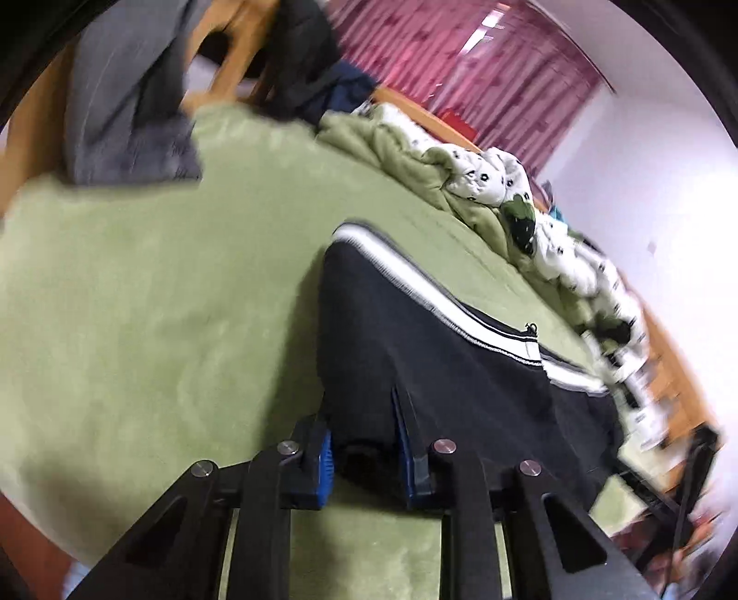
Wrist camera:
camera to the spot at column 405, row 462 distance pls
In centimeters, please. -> 7.5
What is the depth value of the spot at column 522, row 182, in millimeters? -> 757
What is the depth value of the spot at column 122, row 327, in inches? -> 4.5
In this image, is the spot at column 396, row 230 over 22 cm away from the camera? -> Yes.
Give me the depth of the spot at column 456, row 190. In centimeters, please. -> 76.4
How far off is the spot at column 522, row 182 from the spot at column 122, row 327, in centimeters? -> 103.1
